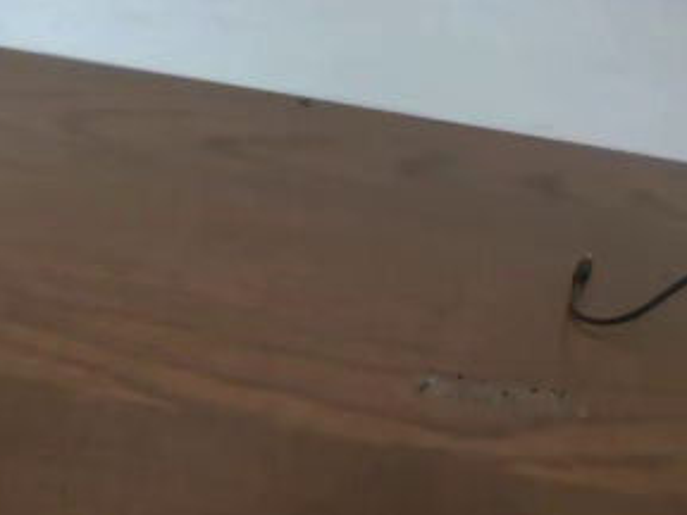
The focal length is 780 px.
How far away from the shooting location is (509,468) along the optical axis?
325mm

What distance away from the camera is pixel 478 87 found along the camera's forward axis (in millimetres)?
604

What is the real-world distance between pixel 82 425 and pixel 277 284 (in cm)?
13.0

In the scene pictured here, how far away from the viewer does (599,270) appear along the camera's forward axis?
45.9 centimetres

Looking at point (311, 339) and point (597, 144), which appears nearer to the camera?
point (311, 339)

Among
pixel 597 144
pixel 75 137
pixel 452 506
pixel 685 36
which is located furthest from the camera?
pixel 597 144

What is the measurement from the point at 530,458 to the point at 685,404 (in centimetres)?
9.3

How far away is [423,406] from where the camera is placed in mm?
349

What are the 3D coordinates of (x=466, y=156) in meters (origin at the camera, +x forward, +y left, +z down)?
(0.563, -0.089, -0.074)

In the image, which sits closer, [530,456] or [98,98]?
[530,456]

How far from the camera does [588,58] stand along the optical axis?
0.58 m

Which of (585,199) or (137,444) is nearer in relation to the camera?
(137,444)

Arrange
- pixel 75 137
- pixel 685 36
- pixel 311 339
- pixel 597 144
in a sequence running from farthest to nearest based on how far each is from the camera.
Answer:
pixel 597 144 → pixel 685 36 → pixel 75 137 → pixel 311 339

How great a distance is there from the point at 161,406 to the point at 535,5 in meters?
0.41

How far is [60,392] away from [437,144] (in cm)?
33.9

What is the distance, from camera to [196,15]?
23.45 inches

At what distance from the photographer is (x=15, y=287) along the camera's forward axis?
1.249 feet

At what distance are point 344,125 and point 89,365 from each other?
30.2 centimetres

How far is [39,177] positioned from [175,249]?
109 mm

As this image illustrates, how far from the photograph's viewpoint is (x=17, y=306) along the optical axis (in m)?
0.37

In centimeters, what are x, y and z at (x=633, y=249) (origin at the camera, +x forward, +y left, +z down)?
(48.5, -18.1, -0.6)

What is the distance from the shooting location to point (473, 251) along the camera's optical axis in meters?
0.46

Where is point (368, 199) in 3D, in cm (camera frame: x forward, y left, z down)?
(49.5, -1.6, -3.8)
